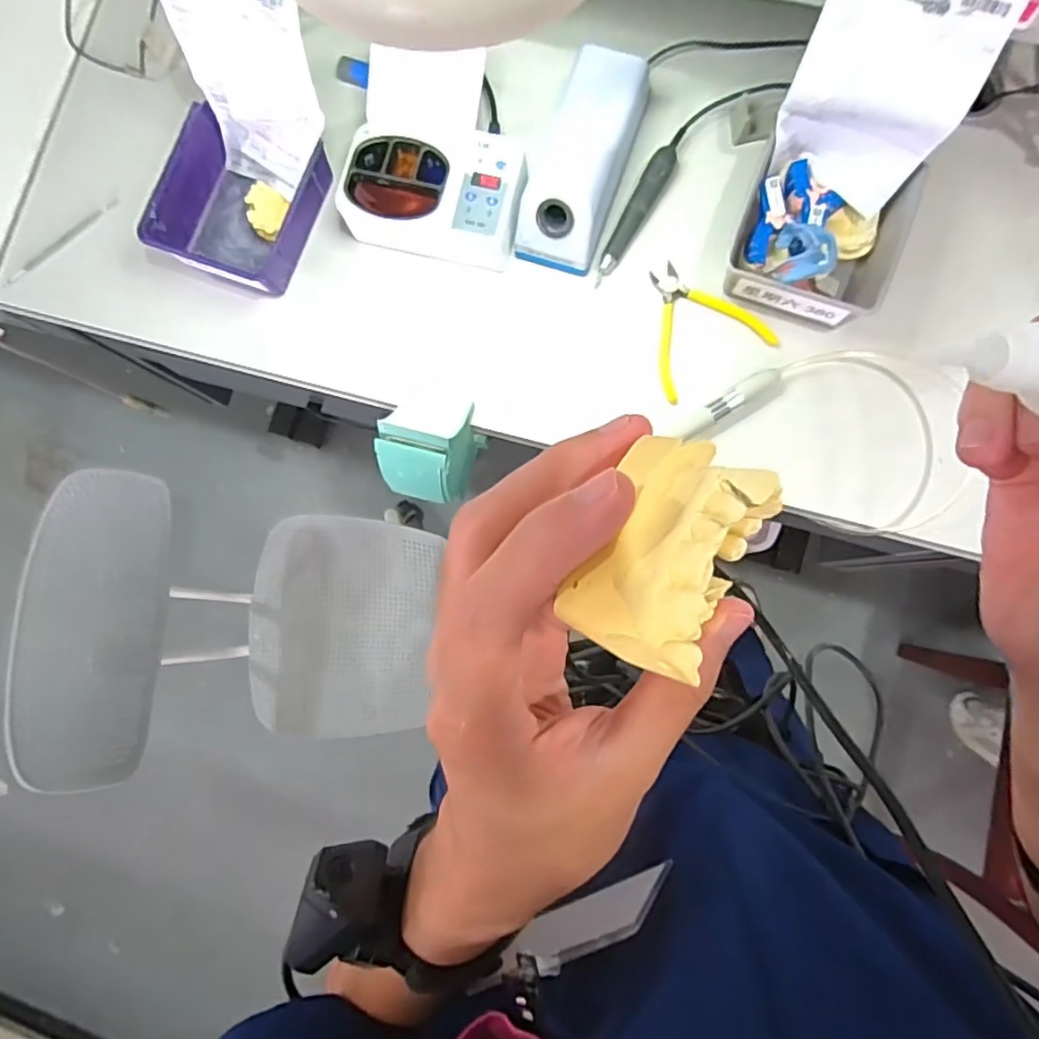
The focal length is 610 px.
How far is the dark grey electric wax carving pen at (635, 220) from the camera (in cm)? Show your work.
Edges: (672, 143), (598, 284)
Actual size across the line of sight ~ 17.5 cm
Apparent size = sqrt((672 - 598)**2 + (284 - 143)**2) = 159 px
Distance = focal length * actual size / apparent size = 610 * 17.5 / 159 = 67.1 cm
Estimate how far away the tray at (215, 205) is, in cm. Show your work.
Edges: (321, 143), (257, 291)
Actual size across the line of sight ~ 18.2 cm
Apparent size = sqrt((321 - 257)**2 + (291 - 143)**2) = 161 px
Distance = focal length * actual size / apparent size = 610 * 18.2 / 161 = 69.0 cm
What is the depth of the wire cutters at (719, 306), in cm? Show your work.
Edges: (650, 271), (778, 347)
Actual size across the line of sight ~ 16.3 cm
Apparent size = sqrt((778 - 650)**2 + (347 - 271)**2) = 149 px
Distance = focal length * actual size / apparent size = 610 * 16.3 / 149 = 66.7 cm
